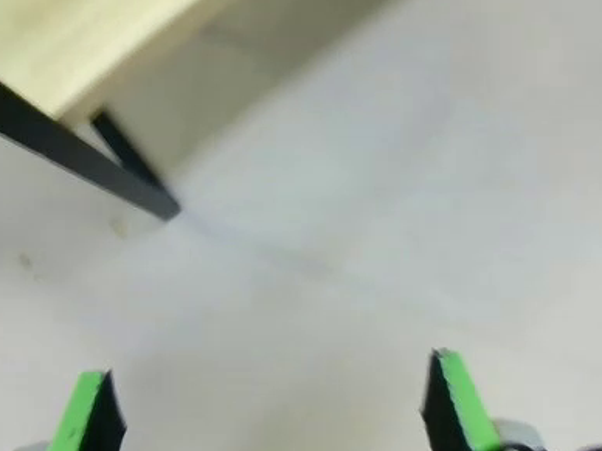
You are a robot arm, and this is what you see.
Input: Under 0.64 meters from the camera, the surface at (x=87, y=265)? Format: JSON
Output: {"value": true}
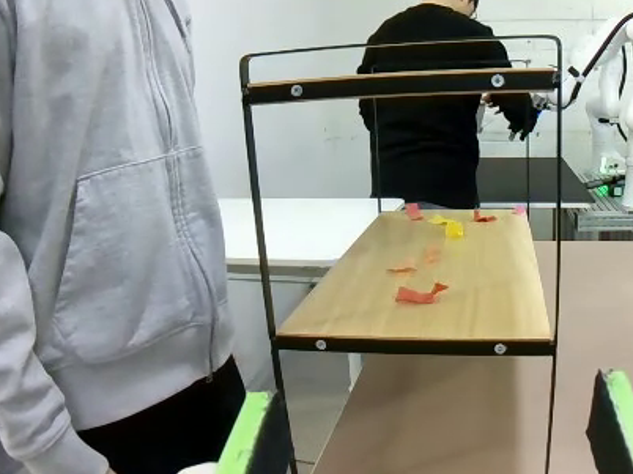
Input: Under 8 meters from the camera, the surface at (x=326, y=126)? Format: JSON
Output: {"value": true}
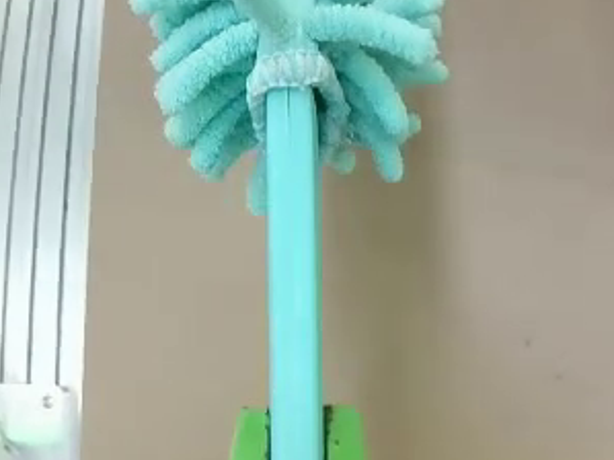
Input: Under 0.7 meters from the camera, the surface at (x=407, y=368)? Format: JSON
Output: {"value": true}
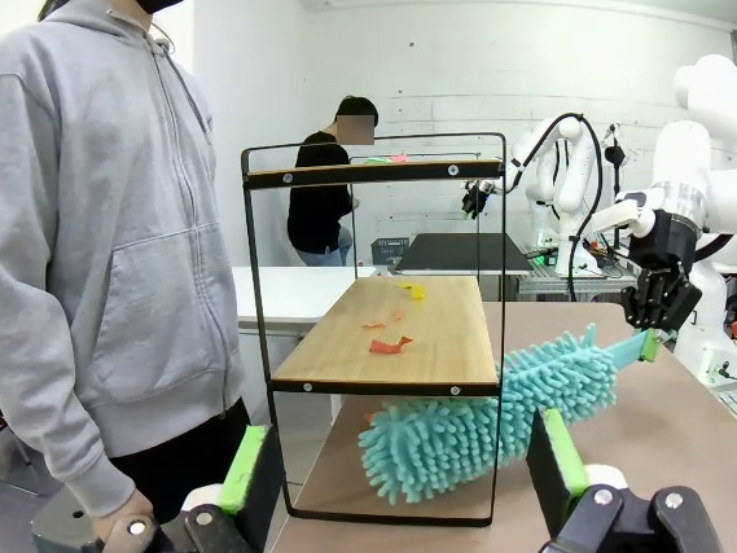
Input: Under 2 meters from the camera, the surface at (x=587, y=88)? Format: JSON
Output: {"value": false}
